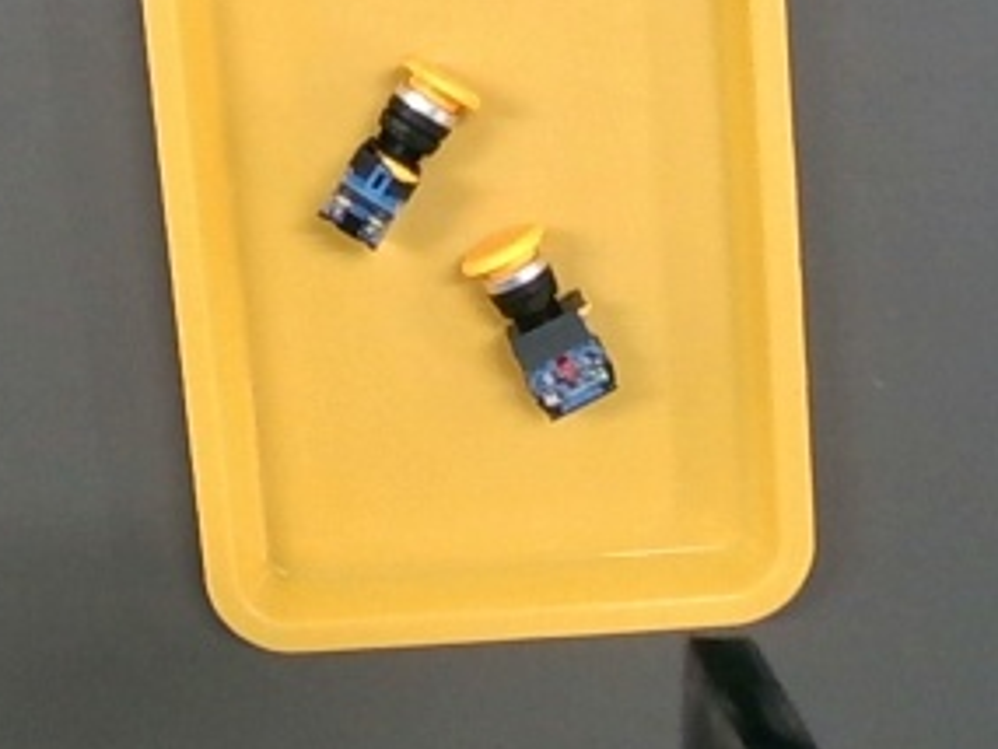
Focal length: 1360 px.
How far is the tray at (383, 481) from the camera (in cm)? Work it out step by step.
Physical size ≈ 26.6 cm
Edges: (174, 271), (796, 229)
Apparent size = √((796 − 174)² + (271 − 229)²) = 623 px
Depth = focal length × physical size / apparent size = 1360 × 26.6 / 623 = 58.1 cm
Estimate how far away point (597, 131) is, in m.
0.59
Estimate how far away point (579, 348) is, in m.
0.57
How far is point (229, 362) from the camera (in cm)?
60.0
